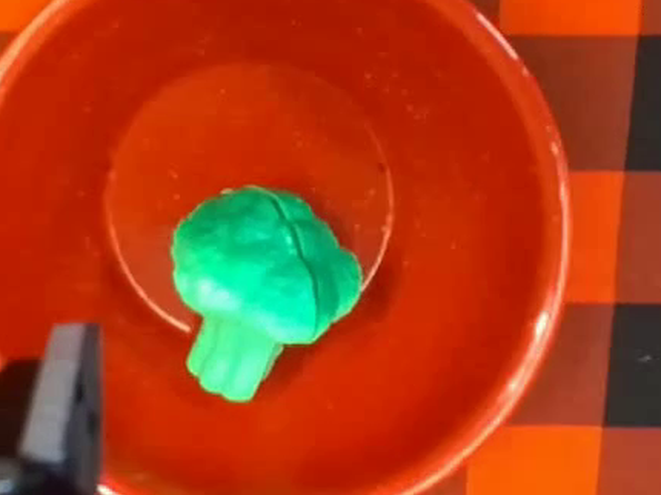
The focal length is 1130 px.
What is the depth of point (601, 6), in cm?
33.6
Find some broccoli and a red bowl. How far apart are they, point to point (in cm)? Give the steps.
Broccoli: at (268, 274), depth ≈ 29.8 cm
Red bowl: at (269, 13), depth ≈ 31.7 cm
Offset in the image plane ≈ 7.3 cm
Depth offset = 31.7 - 29.8 = 1.9 cm
Straight-line distance = √(offset in the image plane² + depth offset²) = √(7.3² + 1.9²) = 7.5 cm
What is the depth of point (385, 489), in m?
0.30
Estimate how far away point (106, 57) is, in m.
0.32
